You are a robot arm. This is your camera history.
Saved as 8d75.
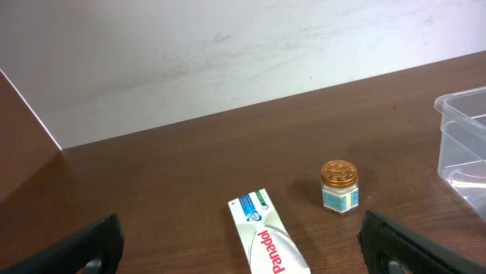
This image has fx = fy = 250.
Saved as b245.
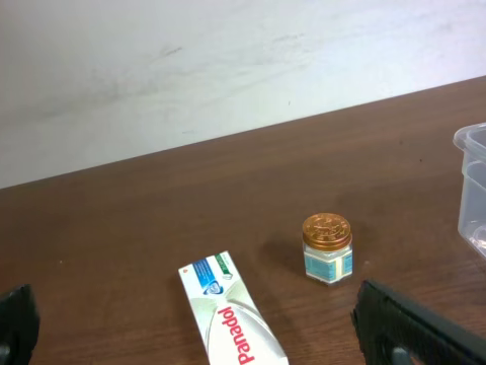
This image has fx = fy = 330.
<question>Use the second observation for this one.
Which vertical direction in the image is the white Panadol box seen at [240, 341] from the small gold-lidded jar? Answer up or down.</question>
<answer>Down</answer>
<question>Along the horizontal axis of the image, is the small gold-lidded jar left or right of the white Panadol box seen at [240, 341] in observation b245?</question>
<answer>Right</answer>
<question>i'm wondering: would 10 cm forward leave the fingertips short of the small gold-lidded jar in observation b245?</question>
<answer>Yep</answer>
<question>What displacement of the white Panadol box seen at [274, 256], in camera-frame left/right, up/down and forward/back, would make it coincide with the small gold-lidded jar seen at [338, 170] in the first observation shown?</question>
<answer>Right: 8 cm, up: 8 cm, forward: 4 cm</answer>
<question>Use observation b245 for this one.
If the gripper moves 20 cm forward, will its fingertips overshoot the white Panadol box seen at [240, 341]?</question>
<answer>Yep</answer>
